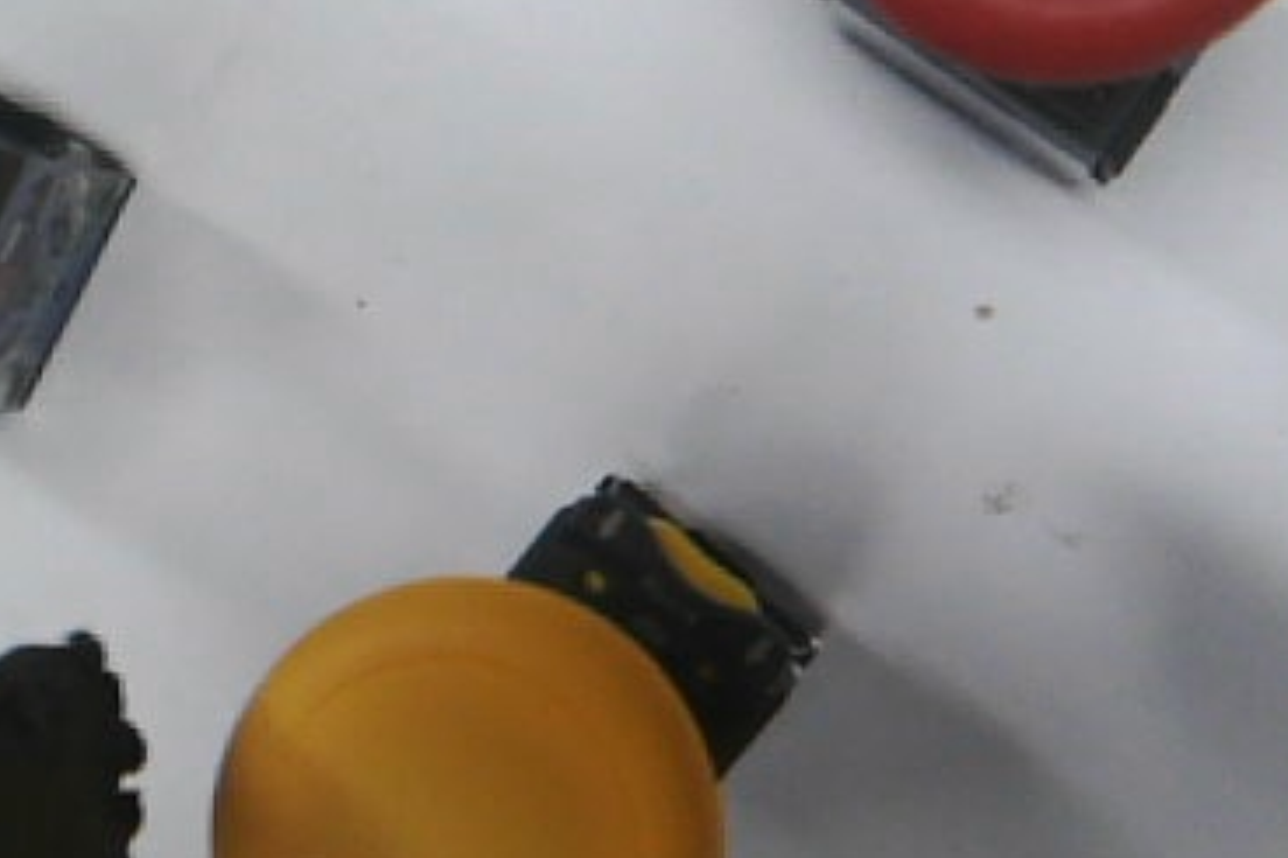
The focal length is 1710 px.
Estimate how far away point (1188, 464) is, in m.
0.190
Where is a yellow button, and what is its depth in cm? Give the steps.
Position in the image: (474, 814)
Edge pixels: (215, 840), (722, 840)
Apparent span = 722 − 215 = 507 px
Real span ≈ 3.8 cm
Depth = focal length × real span ÷ apparent span = 1710 × 3.8 ÷ 507 = 12.8 cm
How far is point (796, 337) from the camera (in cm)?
19.6
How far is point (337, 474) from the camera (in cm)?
20.3
